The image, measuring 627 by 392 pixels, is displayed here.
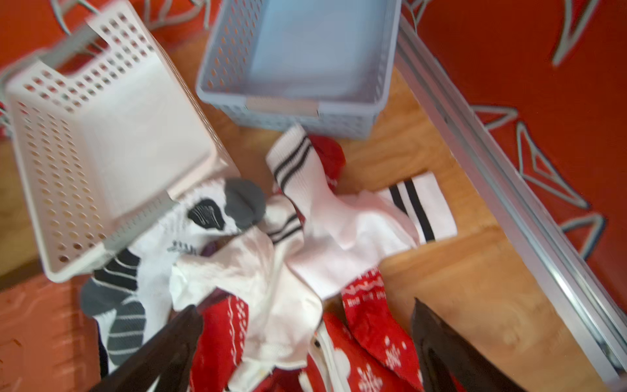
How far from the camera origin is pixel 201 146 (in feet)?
1.053

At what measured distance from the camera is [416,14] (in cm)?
34.1

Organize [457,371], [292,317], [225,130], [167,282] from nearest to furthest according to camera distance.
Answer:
[457,371]
[292,317]
[167,282]
[225,130]

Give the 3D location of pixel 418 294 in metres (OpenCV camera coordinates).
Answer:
(0.125, 0.108, 0.245)

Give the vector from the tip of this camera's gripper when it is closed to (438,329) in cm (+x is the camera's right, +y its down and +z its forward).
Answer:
(4.7, -0.4, -1.5)

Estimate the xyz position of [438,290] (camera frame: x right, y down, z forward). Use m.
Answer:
(0.146, 0.103, 0.244)

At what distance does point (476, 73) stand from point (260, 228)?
33.4 cm

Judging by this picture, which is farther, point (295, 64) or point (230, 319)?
point (295, 64)

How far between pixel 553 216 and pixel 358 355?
0.922 feet

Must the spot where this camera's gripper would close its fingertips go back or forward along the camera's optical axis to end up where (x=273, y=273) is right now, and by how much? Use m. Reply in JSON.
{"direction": "forward", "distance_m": 0.138}

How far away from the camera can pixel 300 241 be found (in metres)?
0.237

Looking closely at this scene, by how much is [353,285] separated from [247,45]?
33.9cm

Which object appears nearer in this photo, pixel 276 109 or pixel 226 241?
pixel 276 109

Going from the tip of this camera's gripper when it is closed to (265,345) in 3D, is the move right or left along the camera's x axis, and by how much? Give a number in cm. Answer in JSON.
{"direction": "left", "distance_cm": 4.0}

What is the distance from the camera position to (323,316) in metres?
0.232

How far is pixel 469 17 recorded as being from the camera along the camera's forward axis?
26.3 cm

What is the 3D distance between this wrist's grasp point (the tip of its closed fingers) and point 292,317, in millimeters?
138

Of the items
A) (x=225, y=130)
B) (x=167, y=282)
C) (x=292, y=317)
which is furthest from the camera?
(x=225, y=130)

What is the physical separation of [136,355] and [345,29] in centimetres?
39.3

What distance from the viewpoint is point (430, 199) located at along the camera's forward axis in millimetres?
259

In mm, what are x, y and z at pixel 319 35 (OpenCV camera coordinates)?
(19, -220, 332)

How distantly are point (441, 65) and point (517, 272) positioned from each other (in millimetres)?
279

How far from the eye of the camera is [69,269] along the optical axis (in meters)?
0.219

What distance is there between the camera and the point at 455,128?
310 mm

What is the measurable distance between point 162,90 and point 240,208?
0.267 metres

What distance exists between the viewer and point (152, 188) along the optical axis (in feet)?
1.034
